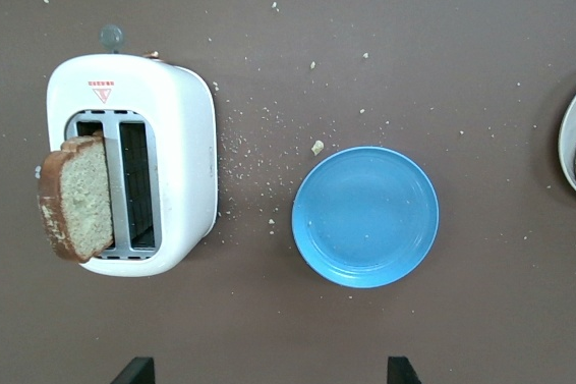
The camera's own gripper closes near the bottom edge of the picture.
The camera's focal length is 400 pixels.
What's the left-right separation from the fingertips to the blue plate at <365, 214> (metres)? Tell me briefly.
Around 0.104 meters to the right.
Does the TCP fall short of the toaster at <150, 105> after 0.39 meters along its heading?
no
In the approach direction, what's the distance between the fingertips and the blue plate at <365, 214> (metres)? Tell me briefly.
0.387 meters.
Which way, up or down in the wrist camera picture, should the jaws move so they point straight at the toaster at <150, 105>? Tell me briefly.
Needs to go up.
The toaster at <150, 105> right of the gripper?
no
